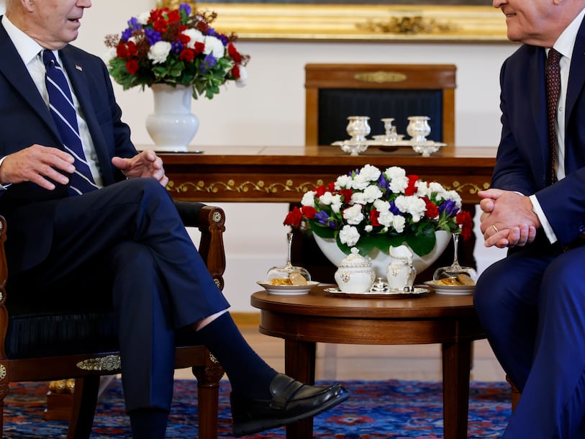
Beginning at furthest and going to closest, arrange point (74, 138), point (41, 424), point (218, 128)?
point (218, 128) > point (41, 424) > point (74, 138)

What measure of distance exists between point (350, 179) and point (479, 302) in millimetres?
464

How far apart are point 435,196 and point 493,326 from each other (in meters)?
0.41

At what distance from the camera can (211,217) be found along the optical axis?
298 cm

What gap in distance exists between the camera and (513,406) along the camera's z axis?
3.22 meters

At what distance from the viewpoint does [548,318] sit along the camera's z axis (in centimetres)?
252

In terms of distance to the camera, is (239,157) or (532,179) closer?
(532,179)

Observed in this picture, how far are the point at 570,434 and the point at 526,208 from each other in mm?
534

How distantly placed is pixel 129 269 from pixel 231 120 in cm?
316

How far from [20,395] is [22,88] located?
155 centimetres

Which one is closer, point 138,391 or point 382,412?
point 138,391

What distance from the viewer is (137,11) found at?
5.70m

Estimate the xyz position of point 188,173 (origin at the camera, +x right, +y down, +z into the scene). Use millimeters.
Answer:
(-326, -143, 3757)

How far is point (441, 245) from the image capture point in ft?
9.78

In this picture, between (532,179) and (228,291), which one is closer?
(532,179)

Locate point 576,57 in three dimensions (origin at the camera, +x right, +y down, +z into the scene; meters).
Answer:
(0.68, -0.39, 2.86)

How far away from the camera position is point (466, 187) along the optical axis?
3.73 m

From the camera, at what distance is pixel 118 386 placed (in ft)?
14.2

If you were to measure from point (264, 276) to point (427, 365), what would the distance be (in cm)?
115

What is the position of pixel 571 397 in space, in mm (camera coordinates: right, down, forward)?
(572, 365, 2466)

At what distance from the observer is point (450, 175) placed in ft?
12.2

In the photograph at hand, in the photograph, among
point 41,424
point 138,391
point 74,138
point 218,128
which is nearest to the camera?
point 138,391

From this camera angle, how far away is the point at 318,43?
5665mm
